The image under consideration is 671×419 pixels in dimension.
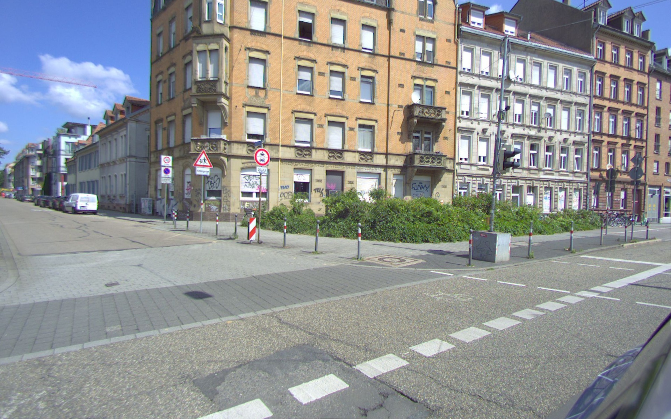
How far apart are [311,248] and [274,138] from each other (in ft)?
43.0

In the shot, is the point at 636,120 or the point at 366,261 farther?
the point at 636,120

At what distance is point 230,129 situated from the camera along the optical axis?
21513 millimetres

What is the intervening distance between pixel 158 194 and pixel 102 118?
1875cm

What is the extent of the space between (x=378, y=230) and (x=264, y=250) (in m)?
4.58

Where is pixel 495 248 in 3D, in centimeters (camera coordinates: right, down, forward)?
(443, 112, 933)

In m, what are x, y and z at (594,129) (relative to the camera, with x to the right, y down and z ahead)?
(24.54, -6.81, 32.28)

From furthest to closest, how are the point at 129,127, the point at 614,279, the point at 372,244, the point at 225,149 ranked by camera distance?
the point at 129,127 > the point at 225,149 > the point at 372,244 > the point at 614,279

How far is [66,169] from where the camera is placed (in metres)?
54.0

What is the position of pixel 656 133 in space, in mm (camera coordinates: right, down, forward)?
(33767, -7190, 35995)

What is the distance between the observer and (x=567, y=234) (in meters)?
18.2

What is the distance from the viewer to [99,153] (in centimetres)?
3913

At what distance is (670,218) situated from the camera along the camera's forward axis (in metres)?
37.5

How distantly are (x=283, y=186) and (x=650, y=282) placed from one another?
1857cm

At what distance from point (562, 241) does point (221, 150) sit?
1804 centimetres

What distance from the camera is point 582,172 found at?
31813 millimetres

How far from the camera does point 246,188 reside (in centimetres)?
2207

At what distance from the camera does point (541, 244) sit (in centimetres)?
1310

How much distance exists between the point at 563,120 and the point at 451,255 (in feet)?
93.9

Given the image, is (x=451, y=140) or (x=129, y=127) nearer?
(x=451, y=140)

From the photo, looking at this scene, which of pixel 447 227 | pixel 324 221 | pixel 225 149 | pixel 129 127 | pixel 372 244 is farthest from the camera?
pixel 129 127

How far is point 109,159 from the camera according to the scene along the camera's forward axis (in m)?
35.6

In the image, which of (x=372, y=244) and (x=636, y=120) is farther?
(x=636, y=120)
